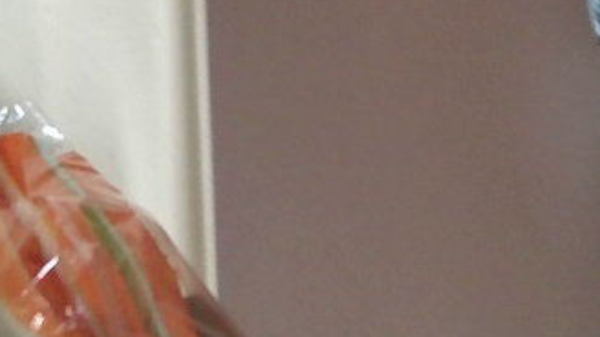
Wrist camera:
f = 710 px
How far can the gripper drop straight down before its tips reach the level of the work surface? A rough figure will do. ~0.08m
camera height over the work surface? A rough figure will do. ~0.23m
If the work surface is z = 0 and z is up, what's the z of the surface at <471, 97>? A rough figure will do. ~0.00m
